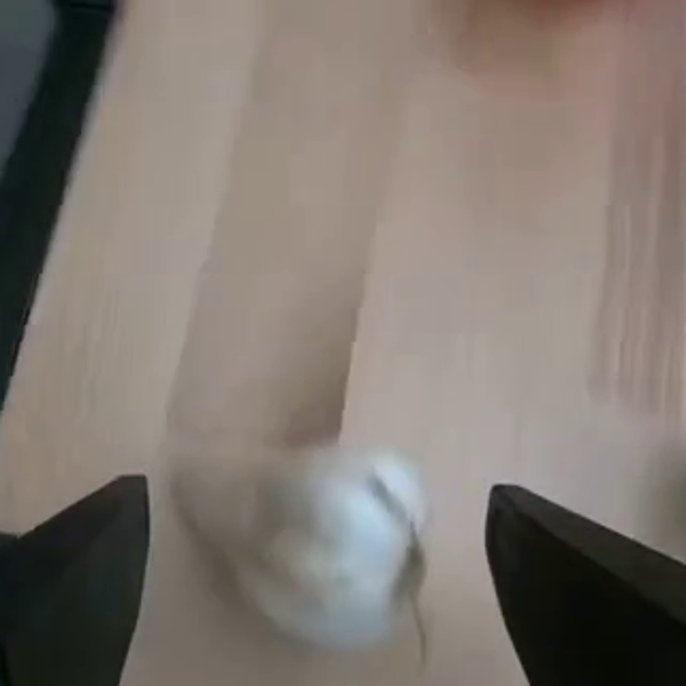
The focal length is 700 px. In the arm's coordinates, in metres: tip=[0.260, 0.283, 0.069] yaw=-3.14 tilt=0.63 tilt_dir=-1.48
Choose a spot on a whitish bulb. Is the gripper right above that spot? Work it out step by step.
Whitish bulb: pixel (310, 516)
Where the gripper would land: (322, 525)
Gap right in the image ≈ -0.003 m
Gap up in the image ≈ 0.002 m
Image right, in the arm's axes = (cos(yaw), sin(yaw)) = (cos(-3.14), sin(-3.14)) = (-1.000, -0.002)
Image up, in the arm's axes = (-sin(yaw), cos(yaw)) = (0.002, -1.000)
Move = gap right * image right + gap up * image up = -0.003 * (-1.000, -0.002) + 0.002 * (0.002, -1.000) = (0.003, -0.002) m
Goal = tip + move = (0.260, 0.283) + (0.003, -0.002) = (0.263, 0.281) m
Distance to move = sqrt(0.003^2 + (-0.002)^2) = 0.004 m
Lined up (within 0.02 m)? 0.004 < 0.02, so yes
